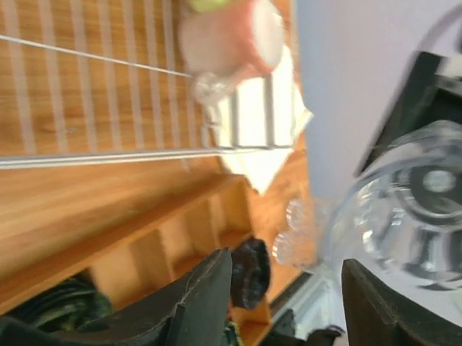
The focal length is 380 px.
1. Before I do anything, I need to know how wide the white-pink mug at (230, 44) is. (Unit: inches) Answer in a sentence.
In reality, the white-pink mug at (230, 44) is 3 inches wide.
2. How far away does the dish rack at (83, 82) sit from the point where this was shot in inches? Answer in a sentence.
In camera coordinates, the dish rack at (83, 82) has a depth of 14 inches.
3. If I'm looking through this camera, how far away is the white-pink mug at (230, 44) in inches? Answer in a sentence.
In camera coordinates, the white-pink mug at (230, 44) has a depth of 15 inches.
